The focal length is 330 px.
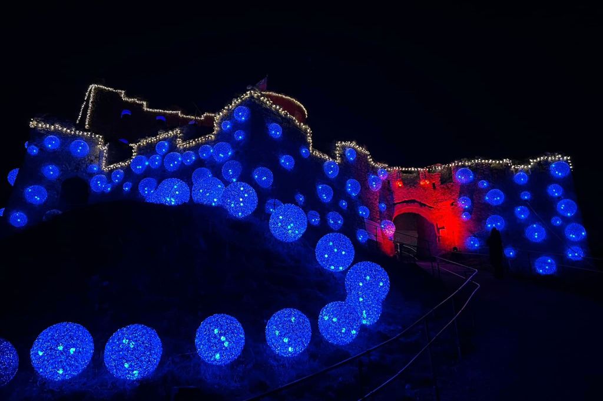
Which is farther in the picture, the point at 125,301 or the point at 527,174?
the point at 527,174

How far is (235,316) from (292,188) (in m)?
5.39

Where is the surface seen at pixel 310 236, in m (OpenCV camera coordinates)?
(0.26, 1.12, 10.27)

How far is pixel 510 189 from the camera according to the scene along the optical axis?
14.3 metres

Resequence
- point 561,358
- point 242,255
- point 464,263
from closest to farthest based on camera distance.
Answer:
point 561,358
point 242,255
point 464,263

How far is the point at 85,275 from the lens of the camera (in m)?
7.28

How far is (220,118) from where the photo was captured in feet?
39.8

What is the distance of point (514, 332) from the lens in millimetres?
5457

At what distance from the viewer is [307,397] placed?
5516 millimetres

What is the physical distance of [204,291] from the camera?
7184mm

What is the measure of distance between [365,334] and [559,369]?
3.47 m

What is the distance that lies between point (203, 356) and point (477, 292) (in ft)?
20.8

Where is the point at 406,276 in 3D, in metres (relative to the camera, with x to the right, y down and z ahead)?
(2.70, 1.96, 8.54)

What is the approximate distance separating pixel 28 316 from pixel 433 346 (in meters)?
7.78

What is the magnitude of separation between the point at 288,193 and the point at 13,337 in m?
7.49

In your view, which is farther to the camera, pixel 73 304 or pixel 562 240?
pixel 562 240

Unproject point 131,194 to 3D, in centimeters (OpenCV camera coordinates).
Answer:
(-661, -22, 1289)

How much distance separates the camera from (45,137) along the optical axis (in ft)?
44.1

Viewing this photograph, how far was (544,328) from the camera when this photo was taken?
18.0 ft

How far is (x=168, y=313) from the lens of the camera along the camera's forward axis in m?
6.64

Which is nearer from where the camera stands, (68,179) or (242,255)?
(242,255)

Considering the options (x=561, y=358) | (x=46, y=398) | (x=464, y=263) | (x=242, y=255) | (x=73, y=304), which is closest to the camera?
(x=561, y=358)

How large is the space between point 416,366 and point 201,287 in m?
4.51
